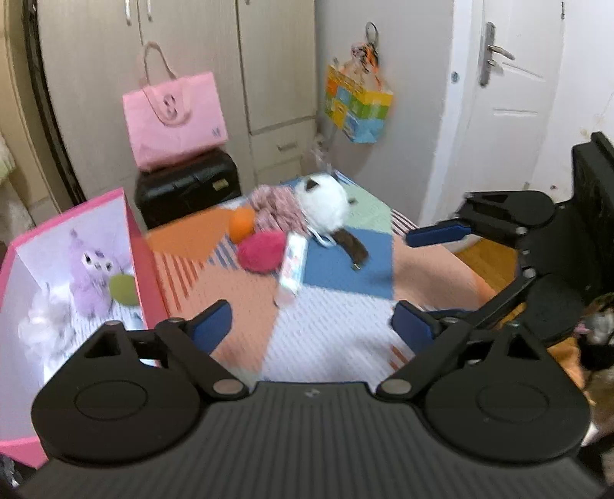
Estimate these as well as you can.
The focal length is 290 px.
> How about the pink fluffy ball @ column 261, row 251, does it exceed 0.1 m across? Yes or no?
no
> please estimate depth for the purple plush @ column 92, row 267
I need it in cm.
~28.0 cm
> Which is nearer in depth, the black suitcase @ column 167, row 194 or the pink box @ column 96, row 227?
the pink box
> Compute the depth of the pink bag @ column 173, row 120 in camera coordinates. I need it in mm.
~760 mm
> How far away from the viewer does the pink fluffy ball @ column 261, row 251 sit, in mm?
~328 mm
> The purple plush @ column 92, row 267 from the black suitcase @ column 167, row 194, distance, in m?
~0.554 m
